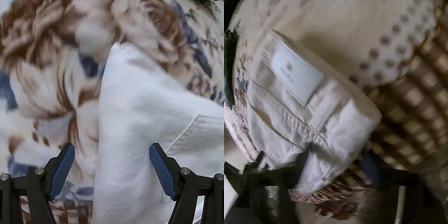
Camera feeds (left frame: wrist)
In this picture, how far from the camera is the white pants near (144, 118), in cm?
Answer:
~12.0 centimeters
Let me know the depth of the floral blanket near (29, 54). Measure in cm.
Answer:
~11.9 centimeters
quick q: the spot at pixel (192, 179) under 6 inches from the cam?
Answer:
yes
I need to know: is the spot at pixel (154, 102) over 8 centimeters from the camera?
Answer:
yes
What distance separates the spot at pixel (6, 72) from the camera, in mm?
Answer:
~112 millimeters
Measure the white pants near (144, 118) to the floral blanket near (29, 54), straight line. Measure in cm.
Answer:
~14.6 centimeters
